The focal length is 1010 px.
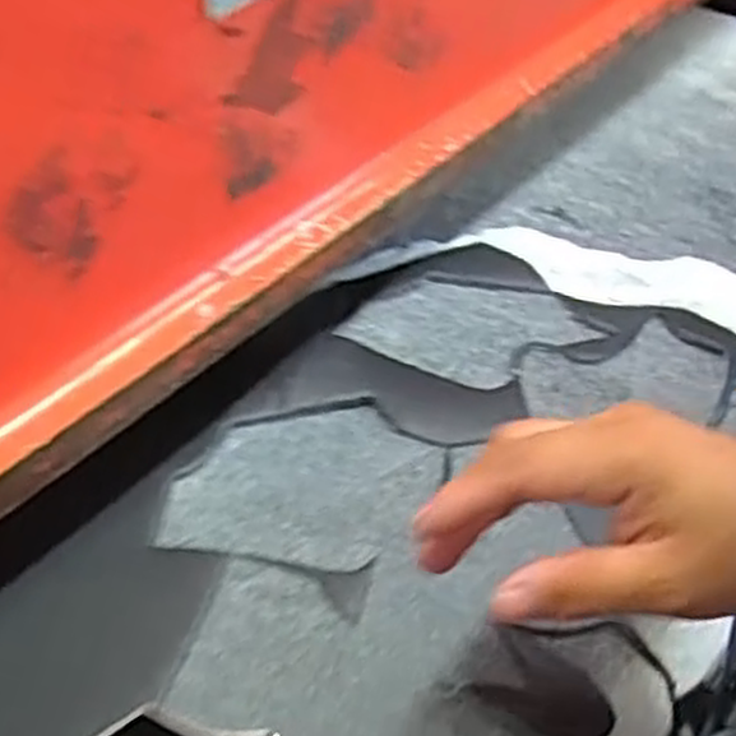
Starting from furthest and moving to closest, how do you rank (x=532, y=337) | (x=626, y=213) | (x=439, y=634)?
(x=626, y=213) > (x=532, y=337) > (x=439, y=634)

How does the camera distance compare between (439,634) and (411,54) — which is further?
(411,54)

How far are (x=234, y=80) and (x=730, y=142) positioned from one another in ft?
1.406

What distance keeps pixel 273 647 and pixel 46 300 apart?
17.8 centimetres

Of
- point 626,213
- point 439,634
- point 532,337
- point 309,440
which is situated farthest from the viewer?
point 626,213

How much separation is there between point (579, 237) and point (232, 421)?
0.269m

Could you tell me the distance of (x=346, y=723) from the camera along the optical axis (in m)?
0.405

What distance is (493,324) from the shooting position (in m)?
0.598

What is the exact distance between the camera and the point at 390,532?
0.483 metres

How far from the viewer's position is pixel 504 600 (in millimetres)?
335

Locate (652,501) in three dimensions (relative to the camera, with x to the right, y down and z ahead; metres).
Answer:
(0.093, 0.044, 0.327)

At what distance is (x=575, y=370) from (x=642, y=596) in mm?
253

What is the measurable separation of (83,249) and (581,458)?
23.3 centimetres

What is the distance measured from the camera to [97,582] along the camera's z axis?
460 millimetres

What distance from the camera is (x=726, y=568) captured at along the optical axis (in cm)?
32.4

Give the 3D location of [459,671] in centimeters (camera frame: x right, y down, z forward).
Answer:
(3.9, 13.0, 42.2)

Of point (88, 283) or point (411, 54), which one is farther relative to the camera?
point (411, 54)

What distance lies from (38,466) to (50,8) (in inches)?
7.16

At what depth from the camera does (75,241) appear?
43.2 cm

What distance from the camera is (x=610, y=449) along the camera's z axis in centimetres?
33.0

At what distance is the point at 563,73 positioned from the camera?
27.17 inches

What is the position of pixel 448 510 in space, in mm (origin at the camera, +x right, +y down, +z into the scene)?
(27, 49, 342)

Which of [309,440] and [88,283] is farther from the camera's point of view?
[309,440]
